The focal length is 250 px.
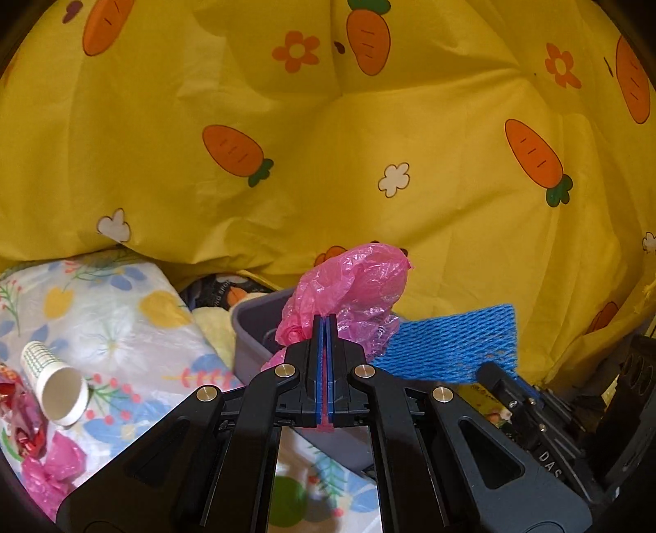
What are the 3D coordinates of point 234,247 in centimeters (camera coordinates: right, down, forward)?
(-19.2, -2.9, 50.7)

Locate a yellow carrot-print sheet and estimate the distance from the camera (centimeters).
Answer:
(328, 144), 47.9 centimeters

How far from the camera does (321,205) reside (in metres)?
0.517

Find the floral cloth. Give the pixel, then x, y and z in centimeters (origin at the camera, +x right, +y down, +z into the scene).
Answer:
[122, 311], at (-26.4, 6.5, 24.2)

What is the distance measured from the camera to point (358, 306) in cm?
13.1

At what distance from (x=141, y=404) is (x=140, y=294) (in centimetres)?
16.3

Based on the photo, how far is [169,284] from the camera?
1.102 ft

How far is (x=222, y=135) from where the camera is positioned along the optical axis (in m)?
0.373

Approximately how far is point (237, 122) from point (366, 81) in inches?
10.15

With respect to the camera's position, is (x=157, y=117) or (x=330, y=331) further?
(x=157, y=117)

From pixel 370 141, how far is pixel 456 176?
0.578 feet

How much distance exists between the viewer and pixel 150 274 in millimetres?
326

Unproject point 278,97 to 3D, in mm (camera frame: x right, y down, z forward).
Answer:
(-85, -302, 383)

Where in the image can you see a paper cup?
(55, 383)

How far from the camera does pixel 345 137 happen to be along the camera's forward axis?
1.526 ft

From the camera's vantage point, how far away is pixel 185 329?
0.923 ft

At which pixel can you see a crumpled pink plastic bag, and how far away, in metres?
[356,287], 0.127 metres

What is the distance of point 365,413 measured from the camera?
2.60 inches

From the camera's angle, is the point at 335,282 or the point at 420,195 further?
the point at 420,195

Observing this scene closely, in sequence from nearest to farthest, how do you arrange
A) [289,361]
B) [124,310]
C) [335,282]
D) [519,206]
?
[289,361], [335,282], [124,310], [519,206]

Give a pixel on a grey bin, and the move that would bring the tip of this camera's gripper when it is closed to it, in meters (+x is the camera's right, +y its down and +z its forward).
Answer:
(253,324), offset (-0.088, 0.044, 0.166)

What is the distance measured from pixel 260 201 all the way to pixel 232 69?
285 millimetres
